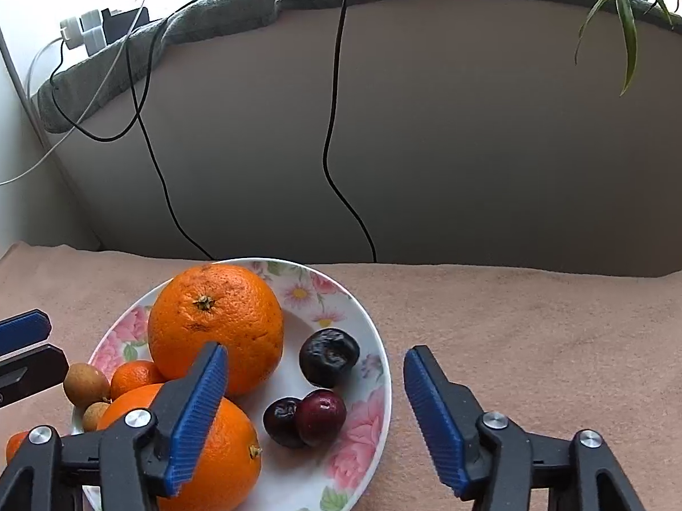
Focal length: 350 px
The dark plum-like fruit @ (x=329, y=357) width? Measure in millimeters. Looks like 28 mm.
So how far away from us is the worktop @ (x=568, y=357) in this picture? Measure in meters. Maybe 0.153 m.
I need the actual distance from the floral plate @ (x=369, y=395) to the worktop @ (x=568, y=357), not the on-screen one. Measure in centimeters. Around 11.9 cm.
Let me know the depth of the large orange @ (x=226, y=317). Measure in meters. Around 0.153 m.
